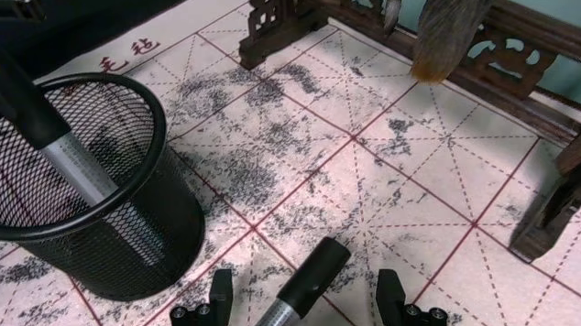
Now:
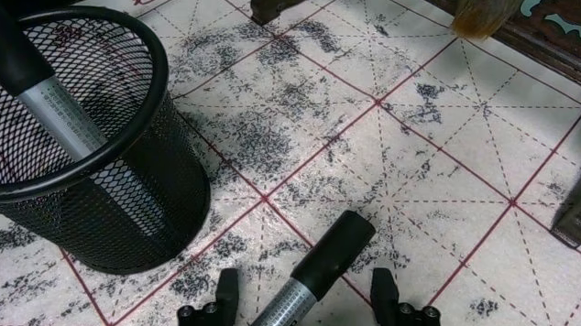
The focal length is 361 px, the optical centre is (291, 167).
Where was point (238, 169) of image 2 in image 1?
[230, 202]
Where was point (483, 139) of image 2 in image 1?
[448, 168]
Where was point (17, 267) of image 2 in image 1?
[32, 298]
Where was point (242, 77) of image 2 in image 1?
[232, 118]
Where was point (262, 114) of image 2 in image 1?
[250, 151]
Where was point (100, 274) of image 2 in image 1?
[107, 301]
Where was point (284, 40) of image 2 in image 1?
[270, 83]
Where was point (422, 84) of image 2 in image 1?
[393, 120]
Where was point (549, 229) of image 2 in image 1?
[507, 247]
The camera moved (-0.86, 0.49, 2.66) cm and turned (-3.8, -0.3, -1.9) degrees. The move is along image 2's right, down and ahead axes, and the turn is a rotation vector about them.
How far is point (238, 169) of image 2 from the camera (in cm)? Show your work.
Match in image 1: (230, 202)
Lens distortion: small
Without the rotation = (230, 202) rotated by (3.8, 0.3, 1.9) degrees = (231, 176)
Shift in x = 231 - 238 = -7 px, too small to triangulate
Estimated depth ~ 21.6 cm
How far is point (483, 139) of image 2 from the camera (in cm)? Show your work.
Match in image 1: (448, 168)
Lens distortion: small
Without the rotation = (448, 168) rotated by (3.8, 0.3, 1.9) degrees = (451, 149)
Shift in x = 451 - 483 = -32 px
Pixels from centre = 451 - 291 = 160 px
Depth = (focal length * move right - pixels from centre * move ahead) / shift = (361 * (-0.86) - 160 * 2.66) / (-32) = (-310.46 - 425.6) / (-32) = -736.06 / (-32) = 23.0 cm
